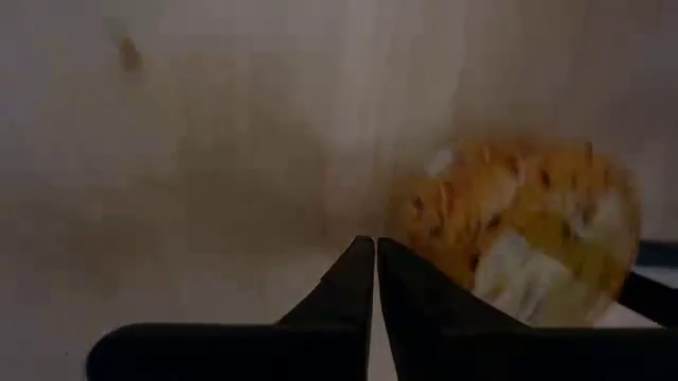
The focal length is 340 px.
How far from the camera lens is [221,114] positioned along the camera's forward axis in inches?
3.72

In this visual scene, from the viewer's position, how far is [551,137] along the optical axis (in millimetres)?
129

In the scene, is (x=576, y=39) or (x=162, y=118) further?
(x=576, y=39)

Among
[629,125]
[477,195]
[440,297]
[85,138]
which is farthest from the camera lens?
[629,125]

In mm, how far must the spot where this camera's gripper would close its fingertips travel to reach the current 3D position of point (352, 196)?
19

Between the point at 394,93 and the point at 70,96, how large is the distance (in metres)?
0.09

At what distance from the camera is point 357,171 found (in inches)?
4.30

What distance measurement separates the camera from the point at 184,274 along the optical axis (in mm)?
103

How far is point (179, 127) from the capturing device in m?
0.09

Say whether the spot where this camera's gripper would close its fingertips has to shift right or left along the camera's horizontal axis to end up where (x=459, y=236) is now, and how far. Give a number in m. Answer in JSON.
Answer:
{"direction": "right", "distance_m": 0.026}

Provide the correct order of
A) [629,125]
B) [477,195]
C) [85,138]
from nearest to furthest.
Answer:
1. [85,138]
2. [477,195]
3. [629,125]

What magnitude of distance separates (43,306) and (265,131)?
7.8 centimetres

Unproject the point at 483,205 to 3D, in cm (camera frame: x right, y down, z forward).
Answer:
(4.4, 0.4, 10.7)

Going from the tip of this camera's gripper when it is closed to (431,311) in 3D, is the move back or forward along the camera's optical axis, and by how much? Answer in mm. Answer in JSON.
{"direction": "back", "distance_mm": 47}

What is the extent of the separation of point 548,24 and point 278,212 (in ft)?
0.37

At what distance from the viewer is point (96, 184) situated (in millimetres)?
90

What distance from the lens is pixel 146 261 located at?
99mm

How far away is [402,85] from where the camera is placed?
0.11m

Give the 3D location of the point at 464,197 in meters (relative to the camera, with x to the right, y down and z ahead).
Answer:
(0.039, 0.001, 0.107)

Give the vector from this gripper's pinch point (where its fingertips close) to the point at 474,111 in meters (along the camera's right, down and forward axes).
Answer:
(0.035, -0.047, 0.008)

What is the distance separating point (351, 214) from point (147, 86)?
68 mm

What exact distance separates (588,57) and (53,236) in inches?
7.19

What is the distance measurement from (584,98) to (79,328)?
0.615 feet

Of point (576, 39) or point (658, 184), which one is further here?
point (658, 184)

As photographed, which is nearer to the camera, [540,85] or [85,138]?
[85,138]

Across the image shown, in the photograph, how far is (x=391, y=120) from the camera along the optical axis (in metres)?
0.11

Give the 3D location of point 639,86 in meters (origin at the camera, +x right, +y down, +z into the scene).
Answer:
(0.120, -0.043, 0.136)
